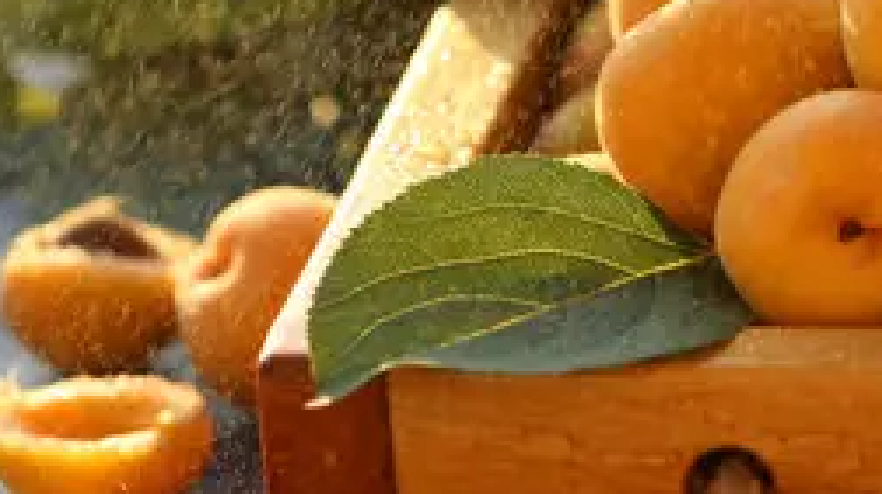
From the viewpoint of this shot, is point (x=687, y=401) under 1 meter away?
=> yes
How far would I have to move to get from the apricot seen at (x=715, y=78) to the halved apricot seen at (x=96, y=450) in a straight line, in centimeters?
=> My estimate is 16.5 centimeters.
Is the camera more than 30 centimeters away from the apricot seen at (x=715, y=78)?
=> yes
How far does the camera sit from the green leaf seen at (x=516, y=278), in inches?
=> The green leaf seen at (x=516, y=278) sits about 30.7 inches away.
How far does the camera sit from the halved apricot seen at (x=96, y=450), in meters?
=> About 0.878 meters from the camera.
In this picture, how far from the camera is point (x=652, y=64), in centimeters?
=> 79.0 centimeters or so.
